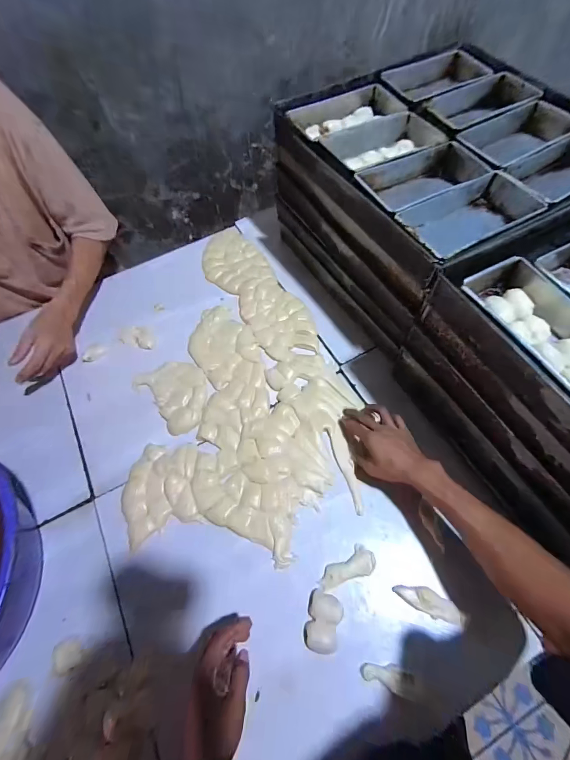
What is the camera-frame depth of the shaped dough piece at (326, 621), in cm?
48.3
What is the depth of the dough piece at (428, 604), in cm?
48.8
